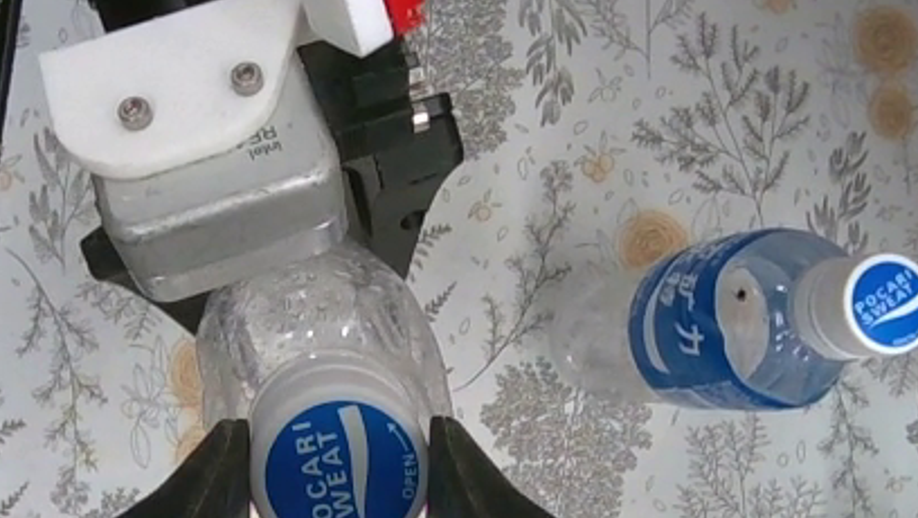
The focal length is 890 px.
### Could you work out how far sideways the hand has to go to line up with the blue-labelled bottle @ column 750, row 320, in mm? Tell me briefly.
Approximately 131 millimetres right.

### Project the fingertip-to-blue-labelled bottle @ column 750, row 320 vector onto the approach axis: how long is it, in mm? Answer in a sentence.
The blue-labelled bottle @ column 750, row 320 is 104 millimetres ahead.

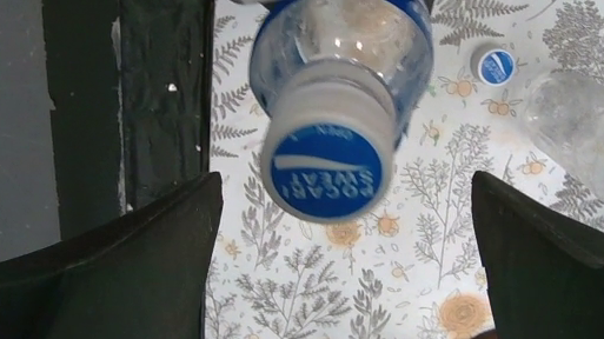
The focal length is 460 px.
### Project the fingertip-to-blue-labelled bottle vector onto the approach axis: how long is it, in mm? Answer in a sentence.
The blue-labelled bottle is 12 millimetres ahead.

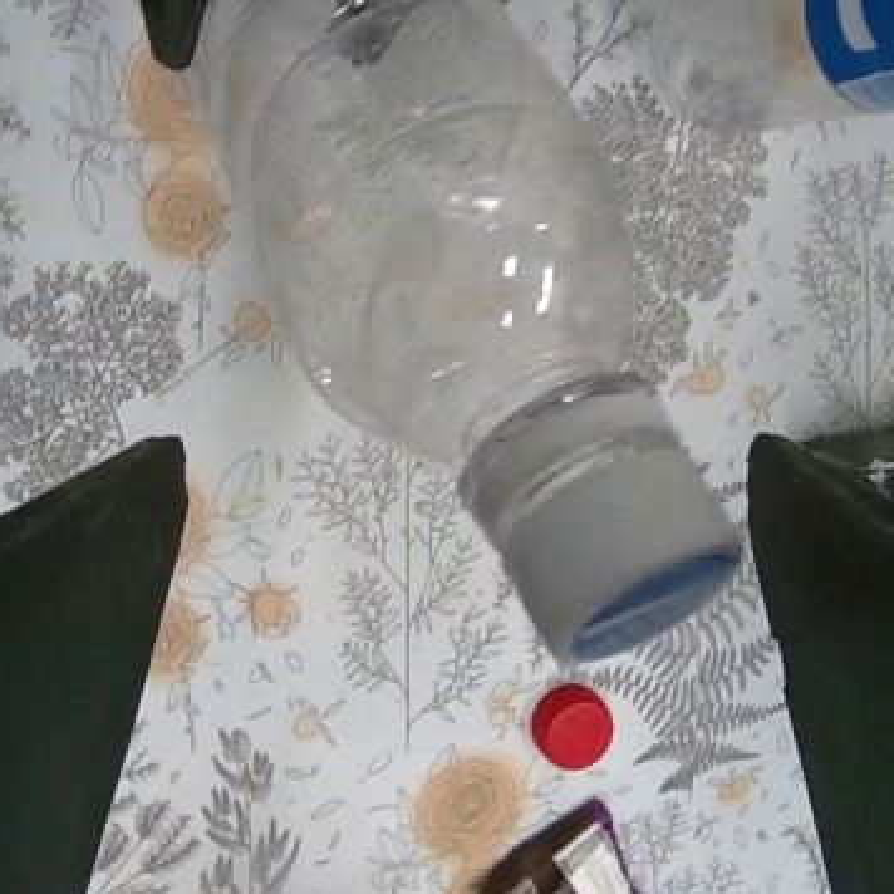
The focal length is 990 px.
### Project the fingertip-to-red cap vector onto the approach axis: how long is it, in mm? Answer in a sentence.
The red cap is 50 millimetres ahead.

